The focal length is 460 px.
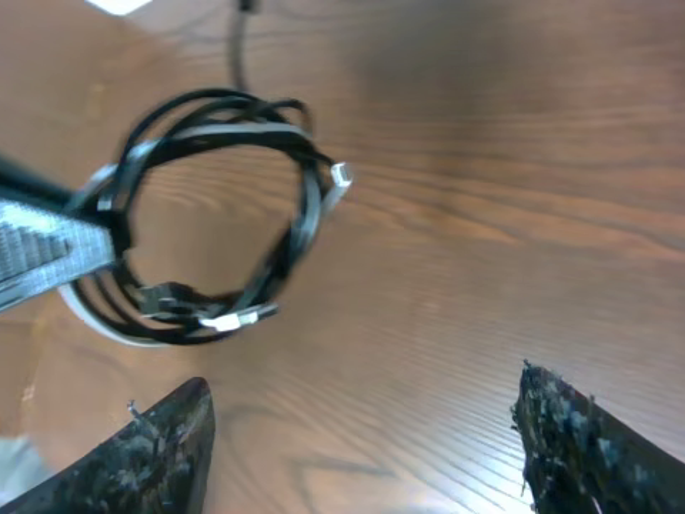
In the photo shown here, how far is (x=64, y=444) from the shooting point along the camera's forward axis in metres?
0.73

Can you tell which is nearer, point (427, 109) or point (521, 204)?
point (521, 204)

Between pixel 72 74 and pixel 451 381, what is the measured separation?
892 millimetres

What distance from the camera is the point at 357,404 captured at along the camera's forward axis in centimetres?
36.9

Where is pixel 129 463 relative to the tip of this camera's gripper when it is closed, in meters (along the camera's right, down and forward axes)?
(-0.033, -0.005, -0.028)

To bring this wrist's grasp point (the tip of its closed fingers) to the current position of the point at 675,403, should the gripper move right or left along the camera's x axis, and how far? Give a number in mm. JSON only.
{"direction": "right", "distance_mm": 172}

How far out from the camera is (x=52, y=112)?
0.85m

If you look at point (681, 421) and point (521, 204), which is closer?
point (681, 421)

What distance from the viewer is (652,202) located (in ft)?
0.84

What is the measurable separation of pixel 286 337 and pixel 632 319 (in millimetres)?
285

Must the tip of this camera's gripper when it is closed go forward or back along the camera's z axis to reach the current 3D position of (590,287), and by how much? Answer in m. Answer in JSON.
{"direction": "forward", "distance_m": 0.176}

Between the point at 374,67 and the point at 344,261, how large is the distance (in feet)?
0.59

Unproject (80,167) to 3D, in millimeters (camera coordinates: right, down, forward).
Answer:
(-494, -169, 883)

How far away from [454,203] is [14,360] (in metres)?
0.89

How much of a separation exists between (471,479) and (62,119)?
912 millimetres

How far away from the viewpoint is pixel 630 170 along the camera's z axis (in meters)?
0.27

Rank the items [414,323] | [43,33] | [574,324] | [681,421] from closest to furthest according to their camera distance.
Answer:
[681,421] → [574,324] → [414,323] → [43,33]

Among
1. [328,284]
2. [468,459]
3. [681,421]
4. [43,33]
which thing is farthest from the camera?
[43,33]

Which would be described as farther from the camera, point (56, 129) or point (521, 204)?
point (56, 129)

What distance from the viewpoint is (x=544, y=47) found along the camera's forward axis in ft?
1.03

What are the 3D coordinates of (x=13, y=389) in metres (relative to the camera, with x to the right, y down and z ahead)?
(-0.606, 0.244, 0.864)

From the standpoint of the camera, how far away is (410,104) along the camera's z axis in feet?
1.26

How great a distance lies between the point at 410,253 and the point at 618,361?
15.9 centimetres

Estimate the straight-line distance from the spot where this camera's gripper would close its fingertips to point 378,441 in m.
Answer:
0.28

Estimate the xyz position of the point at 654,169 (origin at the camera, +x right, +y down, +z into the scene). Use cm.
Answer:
(17.9, -5.0, 25.9)

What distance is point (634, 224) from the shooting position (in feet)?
0.86

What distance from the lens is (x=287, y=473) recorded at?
0.41 m
